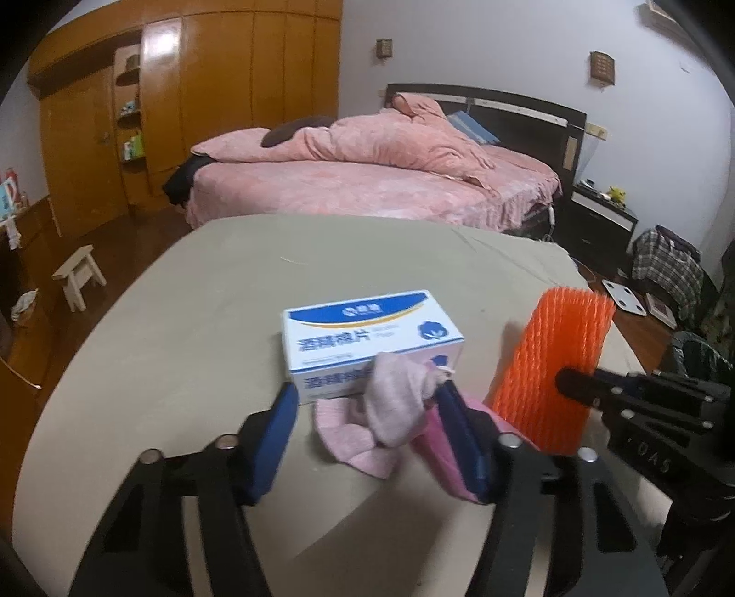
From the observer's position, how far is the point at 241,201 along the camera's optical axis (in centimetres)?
72.9

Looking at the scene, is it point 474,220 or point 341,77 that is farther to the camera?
point 341,77

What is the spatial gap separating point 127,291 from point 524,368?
40.9cm

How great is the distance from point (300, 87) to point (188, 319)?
341.5 cm

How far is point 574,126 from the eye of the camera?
126.4 centimetres

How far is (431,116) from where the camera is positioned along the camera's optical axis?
1.219 m

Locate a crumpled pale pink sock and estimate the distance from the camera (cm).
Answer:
(395, 404), 12.1 cm

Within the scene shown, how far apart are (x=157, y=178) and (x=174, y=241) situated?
1172 mm

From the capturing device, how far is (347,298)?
246 millimetres

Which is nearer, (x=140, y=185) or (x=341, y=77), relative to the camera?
(x=140, y=185)

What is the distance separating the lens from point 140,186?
192.8 cm

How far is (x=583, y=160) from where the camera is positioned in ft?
4.494

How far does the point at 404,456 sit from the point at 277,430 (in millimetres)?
83

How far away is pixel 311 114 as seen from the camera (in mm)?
2700

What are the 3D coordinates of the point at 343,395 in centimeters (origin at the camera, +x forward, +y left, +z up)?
(16.3, 1.4, -4.9)

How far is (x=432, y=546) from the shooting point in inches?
3.92

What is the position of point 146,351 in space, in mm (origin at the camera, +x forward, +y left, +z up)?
(183, 187, -33)

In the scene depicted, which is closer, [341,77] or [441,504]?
[441,504]
